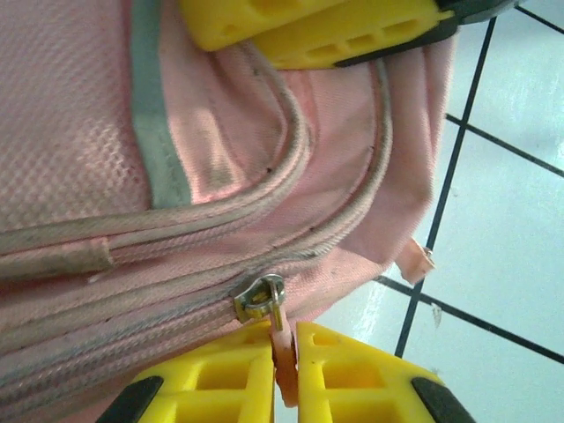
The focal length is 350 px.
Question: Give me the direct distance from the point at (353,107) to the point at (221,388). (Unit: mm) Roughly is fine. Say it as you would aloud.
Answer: eighty-eight millimetres

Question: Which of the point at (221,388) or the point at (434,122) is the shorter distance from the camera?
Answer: the point at (221,388)

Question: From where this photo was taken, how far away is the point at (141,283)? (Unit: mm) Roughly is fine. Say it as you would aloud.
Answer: eighty millimetres

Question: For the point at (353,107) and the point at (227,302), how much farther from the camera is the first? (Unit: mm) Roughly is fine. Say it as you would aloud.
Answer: twenty-eight millimetres

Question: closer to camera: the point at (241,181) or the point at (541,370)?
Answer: the point at (241,181)

